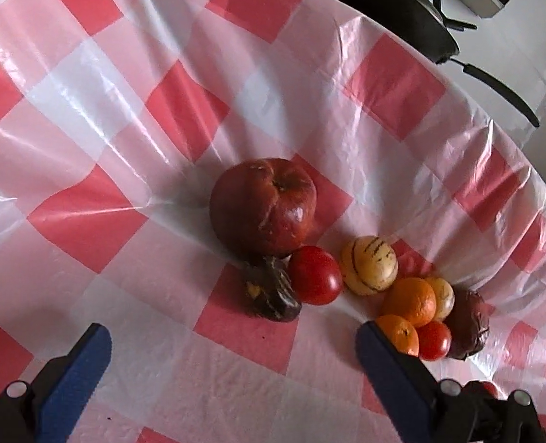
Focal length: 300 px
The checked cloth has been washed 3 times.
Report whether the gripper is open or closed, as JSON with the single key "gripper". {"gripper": "open"}
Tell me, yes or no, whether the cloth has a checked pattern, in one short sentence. Yes, the cloth has a checked pattern.
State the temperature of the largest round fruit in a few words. Can't tell from the photo.
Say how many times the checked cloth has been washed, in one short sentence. The checked cloth has been washed 3 times.
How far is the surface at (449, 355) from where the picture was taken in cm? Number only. 22.5
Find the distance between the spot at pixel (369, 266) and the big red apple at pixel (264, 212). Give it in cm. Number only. 8.8
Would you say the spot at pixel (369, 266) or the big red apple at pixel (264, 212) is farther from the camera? spot at pixel (369, 266)
